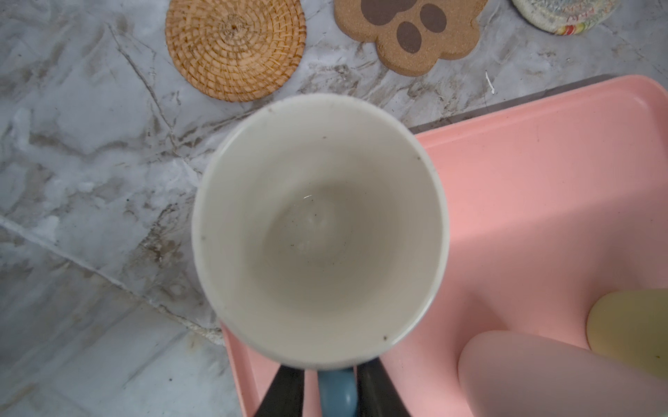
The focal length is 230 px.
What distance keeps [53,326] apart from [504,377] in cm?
29.6

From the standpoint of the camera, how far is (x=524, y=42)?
19.7 cm

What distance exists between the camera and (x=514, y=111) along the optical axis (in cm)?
18.1

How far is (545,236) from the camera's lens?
186 millimetres

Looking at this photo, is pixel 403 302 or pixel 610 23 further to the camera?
pixel 610 23

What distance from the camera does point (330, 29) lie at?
18.9 cm

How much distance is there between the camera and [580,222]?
0.618 ft

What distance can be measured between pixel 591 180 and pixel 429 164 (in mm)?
214

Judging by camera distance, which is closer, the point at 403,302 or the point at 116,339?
the point at 403,302

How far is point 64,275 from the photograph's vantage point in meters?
0.167

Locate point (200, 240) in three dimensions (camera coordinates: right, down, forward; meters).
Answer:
(-0.040, 0.007, 0.072)

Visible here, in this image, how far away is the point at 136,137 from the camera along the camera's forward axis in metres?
0.175

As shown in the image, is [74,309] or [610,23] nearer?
[74,309]

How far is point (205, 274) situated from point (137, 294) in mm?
145

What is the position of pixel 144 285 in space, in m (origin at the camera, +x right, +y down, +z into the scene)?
(-0.134, 0.047, 0.170)

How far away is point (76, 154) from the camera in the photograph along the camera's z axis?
0.172 m

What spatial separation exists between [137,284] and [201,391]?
0.086 meters
